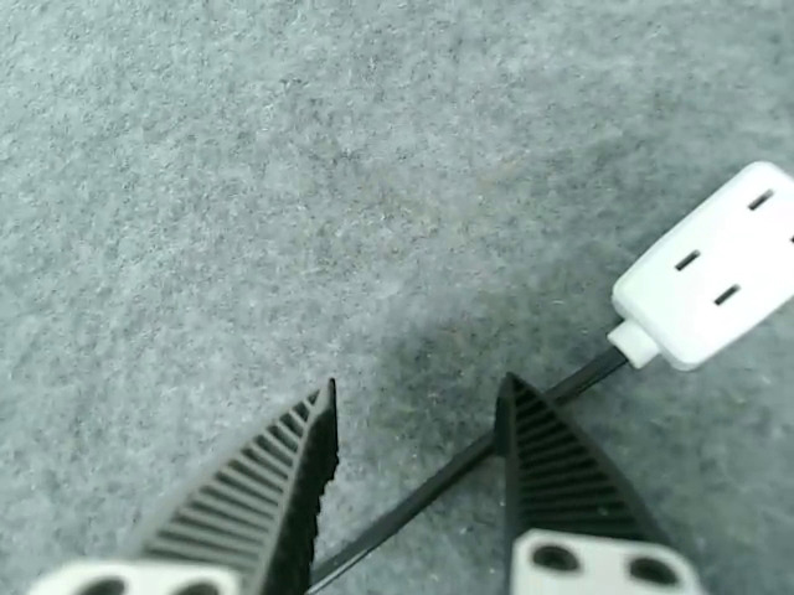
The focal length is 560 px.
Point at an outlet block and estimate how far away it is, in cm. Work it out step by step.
Pixel: (712, 267)
Endpoints: (673, 226), (756, 325)
Span in the image = √((756 − 673)² + (325 − 226)²) = 129 px
True span ≈ 3.0 cm
Distance from the camera = focal length × true span ÷ span in the image = 560 × 3.0 ÷ 129 = 13.0 cm
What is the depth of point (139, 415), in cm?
19.5
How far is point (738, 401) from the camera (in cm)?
14.2
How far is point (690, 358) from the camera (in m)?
0.134
